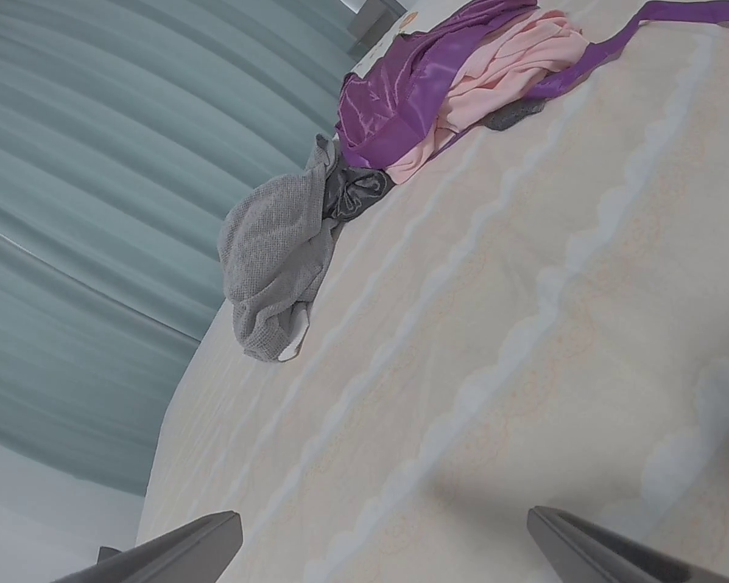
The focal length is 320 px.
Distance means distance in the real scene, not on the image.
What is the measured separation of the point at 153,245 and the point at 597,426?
5.485 ft

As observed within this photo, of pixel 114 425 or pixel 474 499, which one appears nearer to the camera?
pixel 474 499

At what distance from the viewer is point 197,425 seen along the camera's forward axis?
0.545 metres

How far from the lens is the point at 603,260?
0.372ft

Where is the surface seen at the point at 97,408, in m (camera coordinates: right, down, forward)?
(-1.665, 0.623, 1.503)

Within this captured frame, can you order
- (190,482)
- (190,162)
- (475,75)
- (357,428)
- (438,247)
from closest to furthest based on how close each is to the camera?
(357,428) → (438,247) → (475,75) → (190,482) → (190,162)

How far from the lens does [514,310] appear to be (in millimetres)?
137

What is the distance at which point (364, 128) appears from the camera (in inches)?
12.97

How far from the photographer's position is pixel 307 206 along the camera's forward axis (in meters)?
0.388

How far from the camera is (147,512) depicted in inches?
26.88

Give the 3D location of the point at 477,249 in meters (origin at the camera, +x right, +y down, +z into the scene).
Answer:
(0.066, -0.026, 0.182)

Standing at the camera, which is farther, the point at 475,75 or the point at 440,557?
the point at 475,75

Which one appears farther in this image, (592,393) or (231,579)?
(231,579)

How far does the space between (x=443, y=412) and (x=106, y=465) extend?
2.676m

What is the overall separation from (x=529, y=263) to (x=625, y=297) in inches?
2.04

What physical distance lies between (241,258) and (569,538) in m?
0.368

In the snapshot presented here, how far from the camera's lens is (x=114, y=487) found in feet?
5.640

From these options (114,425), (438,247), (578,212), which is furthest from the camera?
(114,425)

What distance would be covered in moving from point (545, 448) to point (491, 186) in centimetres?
17.1

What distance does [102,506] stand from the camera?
1556mm

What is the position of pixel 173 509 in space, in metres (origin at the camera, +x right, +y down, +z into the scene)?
(-0.365, 0.382, 0.439)

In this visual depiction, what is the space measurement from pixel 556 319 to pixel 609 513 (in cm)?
7.6

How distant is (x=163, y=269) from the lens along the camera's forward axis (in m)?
1.396
